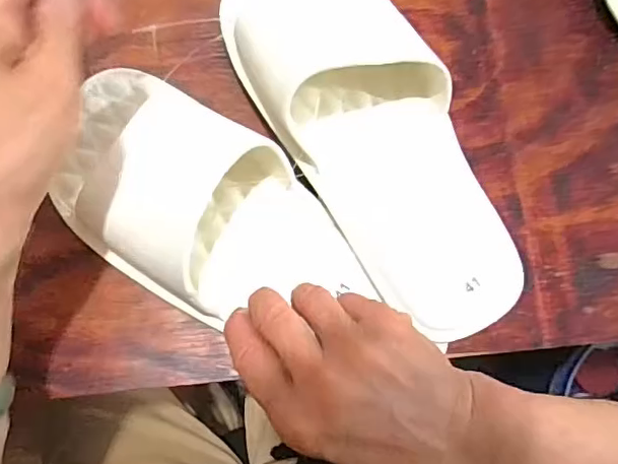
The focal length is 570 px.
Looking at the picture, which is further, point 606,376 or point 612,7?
point 606,376

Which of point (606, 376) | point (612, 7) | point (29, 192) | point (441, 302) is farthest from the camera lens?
point (606, 376)

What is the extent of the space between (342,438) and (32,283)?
0.204 meters

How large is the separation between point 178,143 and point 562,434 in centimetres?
22.3

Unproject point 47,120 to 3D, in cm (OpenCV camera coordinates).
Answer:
(-10.2, -4.3, 21.7)

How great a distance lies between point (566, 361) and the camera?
2.418 ft

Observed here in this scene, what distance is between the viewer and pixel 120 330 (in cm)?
32.0

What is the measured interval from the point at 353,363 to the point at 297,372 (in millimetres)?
24

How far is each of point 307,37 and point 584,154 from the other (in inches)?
7.33

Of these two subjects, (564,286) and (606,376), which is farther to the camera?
(606,376)

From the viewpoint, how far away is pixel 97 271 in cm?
32.6

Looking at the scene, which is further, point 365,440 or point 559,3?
point 559,3

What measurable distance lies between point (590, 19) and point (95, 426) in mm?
484

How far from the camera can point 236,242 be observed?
0.324 metres

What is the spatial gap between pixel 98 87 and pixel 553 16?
0.949 ft

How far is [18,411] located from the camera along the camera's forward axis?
1.547 ft

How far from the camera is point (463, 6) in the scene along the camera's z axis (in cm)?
38.3

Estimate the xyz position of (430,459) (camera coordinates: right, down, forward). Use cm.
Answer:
(4.9, 9.3, 23.1)

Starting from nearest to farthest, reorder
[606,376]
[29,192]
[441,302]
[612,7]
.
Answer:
[29,192], [441,302], [612,7], [606,376]

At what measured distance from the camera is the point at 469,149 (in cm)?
36.2

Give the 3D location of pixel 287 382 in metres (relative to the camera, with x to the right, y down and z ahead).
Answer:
(-0.009, 0.063, 0.232)

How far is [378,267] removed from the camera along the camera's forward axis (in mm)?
322

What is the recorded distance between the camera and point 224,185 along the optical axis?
33.1 cm
